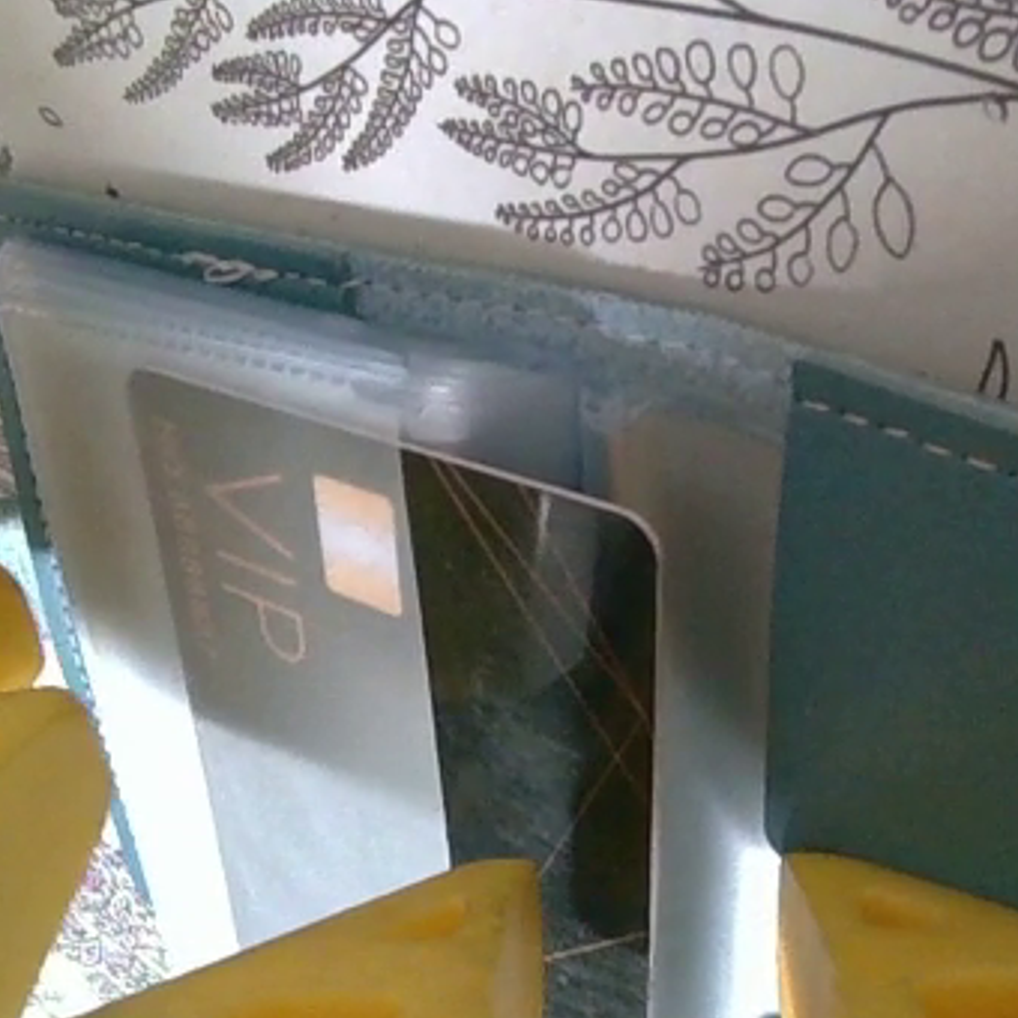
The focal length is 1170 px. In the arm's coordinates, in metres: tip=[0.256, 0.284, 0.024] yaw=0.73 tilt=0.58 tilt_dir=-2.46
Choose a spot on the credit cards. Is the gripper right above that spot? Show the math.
Credit cards: pixel (531, 645)
Where the gripper would land: (679, 887)
Error right in the image ≈ -0.013 m
Error up in the image ≈ 0.018 m
Image right, in the arm's axes = (cos(yaw), sin(yaw)) = (cos(0.73), sin(0.73)) = (0.745, 0.667)
Image up, in the arm's axes = (-sin(yaw), cos(yaw)) = (-0.667, 0.745)
Move = error right · image right + error up · image up = -0.013 · (0.745, 0.667) + 0.018 · (-0.667, 0.745) = (-0.022, 0.005) m
Goal = tip + move = (0.256, 0.284) + (-0.022, 0.005) = (0.234, 0.289) m
Distance to move = √((-0.022)² + 0.005²) = 0.023 m
Lined up (within 0.02 m)? 0.023 ≥ 0.02, so no
